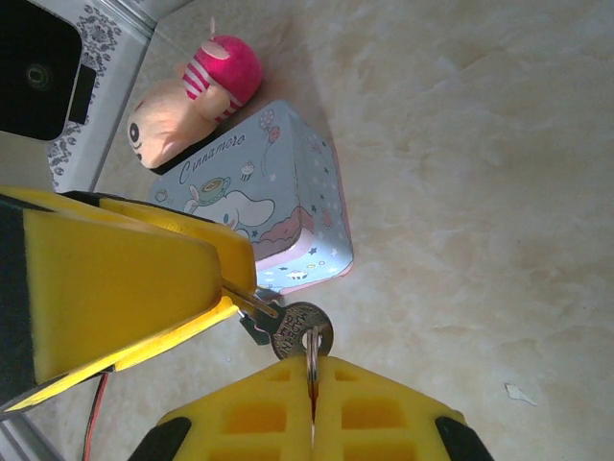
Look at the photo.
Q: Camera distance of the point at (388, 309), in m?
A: The camera is 0.266 m from the point at (388, 309).
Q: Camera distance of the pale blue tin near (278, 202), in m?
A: The camera is 0.256 m from the pale blue tin near (278, 202).
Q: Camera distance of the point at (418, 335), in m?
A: The camera is 0.248 m from the point at (418, 335).
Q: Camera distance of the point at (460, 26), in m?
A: The camera is 0.304 m from the point at (460, 26).
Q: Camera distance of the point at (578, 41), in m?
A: The camera is 0.245 m from the point at (578, 41).
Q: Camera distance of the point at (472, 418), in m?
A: The camera is 0.215 m from the point at (472, 418).
